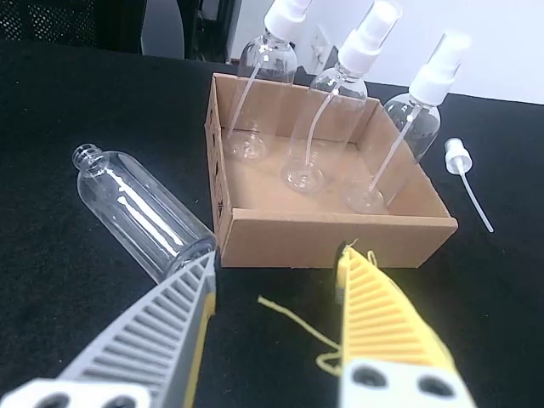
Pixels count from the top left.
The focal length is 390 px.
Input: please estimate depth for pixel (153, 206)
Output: 223 millimeters.
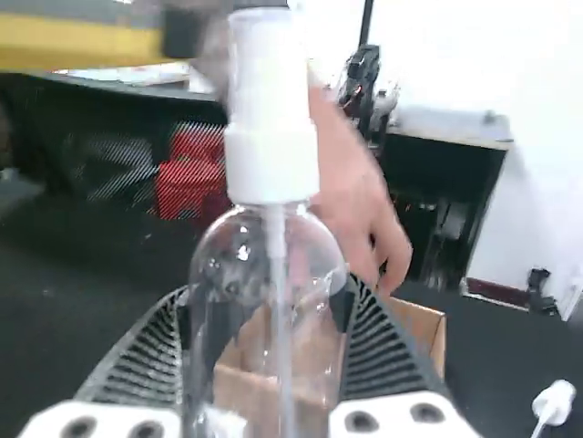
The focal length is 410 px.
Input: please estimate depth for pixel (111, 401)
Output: 81 millimeters.
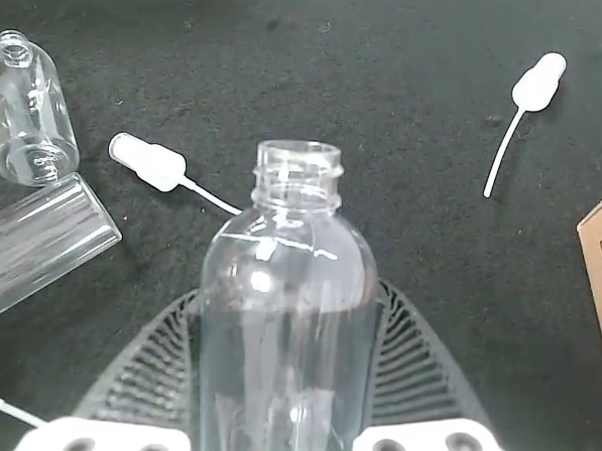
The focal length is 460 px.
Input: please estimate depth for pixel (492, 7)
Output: 324 millimeters.
